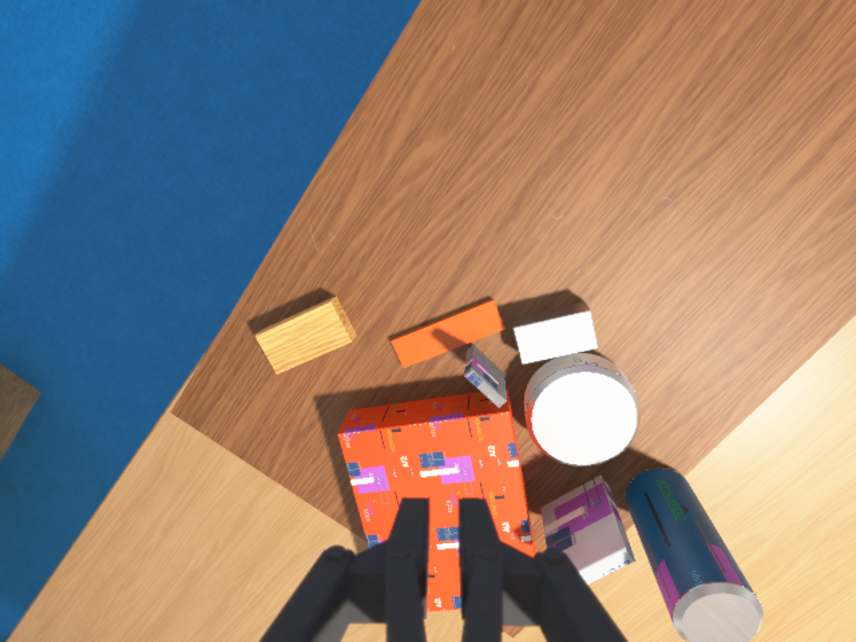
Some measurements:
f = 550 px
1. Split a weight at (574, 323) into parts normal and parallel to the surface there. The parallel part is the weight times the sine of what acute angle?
1 degree.
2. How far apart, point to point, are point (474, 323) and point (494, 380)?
0.049 m.
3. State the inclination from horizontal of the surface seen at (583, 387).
0 degrees.
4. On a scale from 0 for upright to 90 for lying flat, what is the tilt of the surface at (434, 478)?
90 degrees.
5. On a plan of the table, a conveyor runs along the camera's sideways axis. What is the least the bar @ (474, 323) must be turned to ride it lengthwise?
24 degrees.
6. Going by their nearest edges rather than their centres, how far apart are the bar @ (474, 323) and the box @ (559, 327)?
0.006 m.
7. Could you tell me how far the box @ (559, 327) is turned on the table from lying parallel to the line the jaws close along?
15 degrees.
